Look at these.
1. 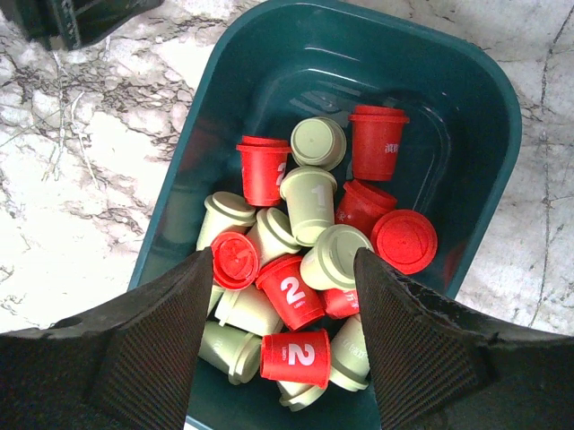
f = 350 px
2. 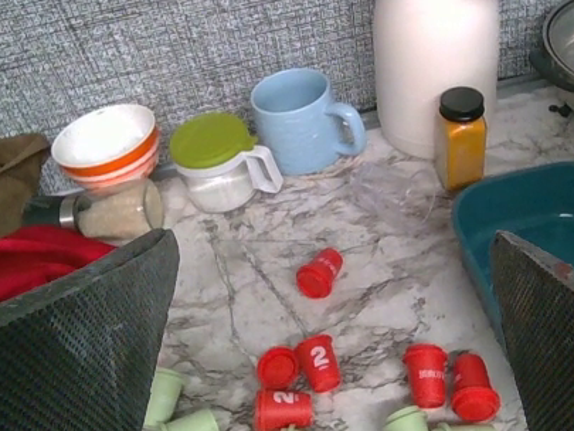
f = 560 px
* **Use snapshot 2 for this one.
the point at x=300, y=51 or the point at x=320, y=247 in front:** The point at x=320, y=247
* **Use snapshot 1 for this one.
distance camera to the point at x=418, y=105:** 0.227m
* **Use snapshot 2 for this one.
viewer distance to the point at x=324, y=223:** 0.586m
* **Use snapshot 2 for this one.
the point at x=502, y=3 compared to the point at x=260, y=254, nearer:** The point at x=260, y=254
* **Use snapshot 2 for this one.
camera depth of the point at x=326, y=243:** 0.568m
